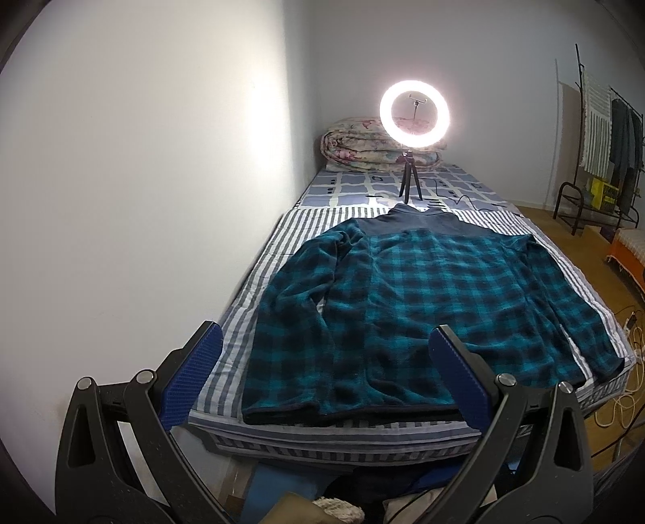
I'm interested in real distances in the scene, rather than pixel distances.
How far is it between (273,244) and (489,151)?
2.03 m

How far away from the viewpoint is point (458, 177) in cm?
132.9

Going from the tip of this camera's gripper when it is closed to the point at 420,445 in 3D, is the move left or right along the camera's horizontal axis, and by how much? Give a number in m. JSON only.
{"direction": "right", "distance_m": 0.128}

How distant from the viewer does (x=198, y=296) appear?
38.7 cm

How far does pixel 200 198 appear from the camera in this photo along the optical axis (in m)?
0.38

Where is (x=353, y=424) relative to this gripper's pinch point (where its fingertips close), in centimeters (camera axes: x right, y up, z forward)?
(4.0, -18.5, 13.7)

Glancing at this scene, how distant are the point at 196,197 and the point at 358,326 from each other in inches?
13.62

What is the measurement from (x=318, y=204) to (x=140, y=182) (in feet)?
2.51

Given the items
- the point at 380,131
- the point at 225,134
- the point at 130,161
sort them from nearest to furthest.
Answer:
the point at 130,161 < the point at 225,134 < the point at 380,131

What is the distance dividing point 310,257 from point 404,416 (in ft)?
1.25

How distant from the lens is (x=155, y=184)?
0.887ft

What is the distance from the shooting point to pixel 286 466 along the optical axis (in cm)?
29.6

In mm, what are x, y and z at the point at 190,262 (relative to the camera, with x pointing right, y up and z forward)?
(-216, -12, 366)

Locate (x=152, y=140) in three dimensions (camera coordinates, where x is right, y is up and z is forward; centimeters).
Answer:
(-22.6, 15.2, 24.6)

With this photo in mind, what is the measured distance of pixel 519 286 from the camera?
1.432ft

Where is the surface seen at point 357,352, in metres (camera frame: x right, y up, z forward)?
(0.053, -0.151, 0.361)

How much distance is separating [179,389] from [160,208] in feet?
0.98

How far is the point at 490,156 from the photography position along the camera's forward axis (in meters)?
1.67

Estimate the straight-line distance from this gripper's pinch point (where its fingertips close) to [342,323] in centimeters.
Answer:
29.6

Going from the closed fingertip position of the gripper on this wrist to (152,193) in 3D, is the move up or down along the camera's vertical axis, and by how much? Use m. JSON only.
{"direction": "up", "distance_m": 0.117}

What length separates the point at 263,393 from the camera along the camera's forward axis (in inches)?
12.24

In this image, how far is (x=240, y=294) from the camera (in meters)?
0.54

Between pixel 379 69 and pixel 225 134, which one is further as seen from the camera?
pixel 379 69

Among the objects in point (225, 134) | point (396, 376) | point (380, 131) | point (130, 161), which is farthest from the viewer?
point (380, 131)

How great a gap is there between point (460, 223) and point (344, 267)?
0.45 meters

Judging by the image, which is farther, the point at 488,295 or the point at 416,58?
the point at 416,58

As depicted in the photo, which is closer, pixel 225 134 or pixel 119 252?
pixel 119 252
